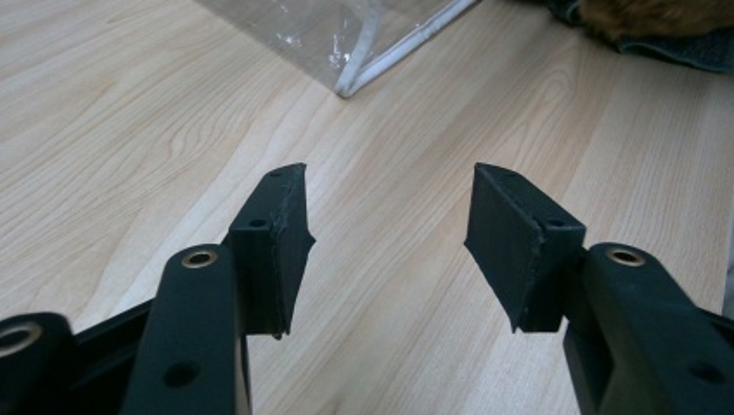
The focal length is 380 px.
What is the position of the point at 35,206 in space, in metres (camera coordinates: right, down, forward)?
(-0.169, -0.001, 0.189)

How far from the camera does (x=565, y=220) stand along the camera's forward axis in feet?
0.259

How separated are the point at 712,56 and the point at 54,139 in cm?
44.4

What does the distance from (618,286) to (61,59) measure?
336 mm

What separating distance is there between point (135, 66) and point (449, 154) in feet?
0.716

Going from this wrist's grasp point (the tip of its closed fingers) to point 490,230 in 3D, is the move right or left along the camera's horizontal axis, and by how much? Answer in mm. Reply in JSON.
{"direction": "right", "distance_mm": 28}

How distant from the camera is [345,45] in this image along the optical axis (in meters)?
0.275

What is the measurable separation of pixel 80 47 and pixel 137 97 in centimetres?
7.6

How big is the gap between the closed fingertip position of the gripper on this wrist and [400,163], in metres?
0.109

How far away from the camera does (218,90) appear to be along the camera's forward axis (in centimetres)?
24.3

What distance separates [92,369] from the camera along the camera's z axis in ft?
0.205

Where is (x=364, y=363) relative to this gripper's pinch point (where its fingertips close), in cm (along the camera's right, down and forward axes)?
(-0.6, 6.9, 4.7)

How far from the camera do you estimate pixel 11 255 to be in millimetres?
175

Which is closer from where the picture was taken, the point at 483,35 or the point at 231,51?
the point at 231,51

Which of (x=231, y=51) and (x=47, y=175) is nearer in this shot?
(x=47, y=175)

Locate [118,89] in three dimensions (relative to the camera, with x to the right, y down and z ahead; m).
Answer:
(-0.161, -0.077, 0.241)

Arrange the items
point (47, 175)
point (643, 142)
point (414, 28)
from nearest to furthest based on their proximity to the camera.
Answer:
1. point (47, 175)
2. point (643, 142)
3. point (414, 28)

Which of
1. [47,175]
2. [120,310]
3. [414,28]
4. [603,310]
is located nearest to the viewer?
[603,310]

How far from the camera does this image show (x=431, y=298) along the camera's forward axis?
0.172 metres

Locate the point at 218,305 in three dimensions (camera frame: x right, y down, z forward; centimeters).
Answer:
(-2.5, 1.6, 6.3)

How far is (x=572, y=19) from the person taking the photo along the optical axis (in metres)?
0.299

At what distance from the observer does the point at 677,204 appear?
20.7cm

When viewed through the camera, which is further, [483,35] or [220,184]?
[483,35]

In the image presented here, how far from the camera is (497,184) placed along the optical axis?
0.097m

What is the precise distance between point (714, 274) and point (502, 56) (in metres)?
0.185

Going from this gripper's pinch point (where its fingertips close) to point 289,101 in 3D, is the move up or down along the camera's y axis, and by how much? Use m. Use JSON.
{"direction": "up", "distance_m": 0.064}

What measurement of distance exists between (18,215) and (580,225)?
24.5cm
